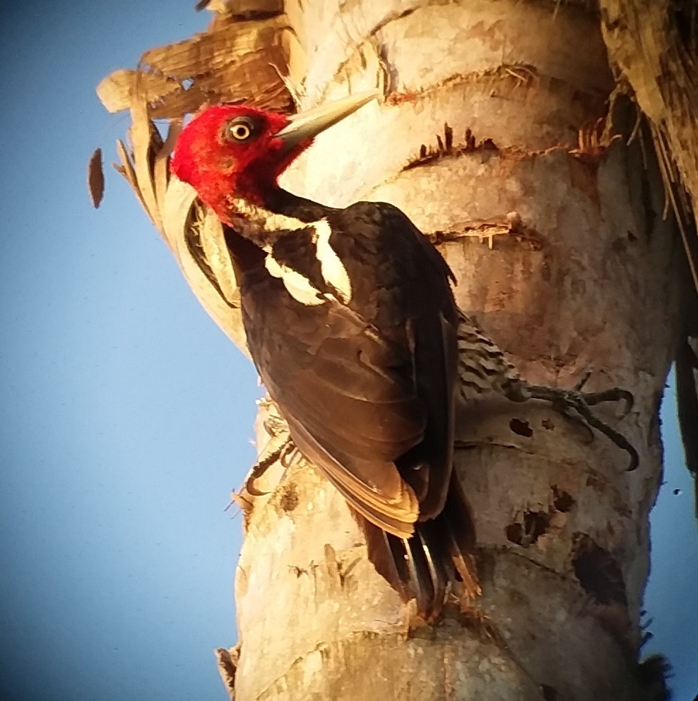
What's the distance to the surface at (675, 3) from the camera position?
99.1 centimetres
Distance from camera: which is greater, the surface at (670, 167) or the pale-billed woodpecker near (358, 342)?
the surface at (670, 167)
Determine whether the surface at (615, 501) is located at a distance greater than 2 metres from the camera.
nope
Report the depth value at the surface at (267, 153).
99.8 centimetres
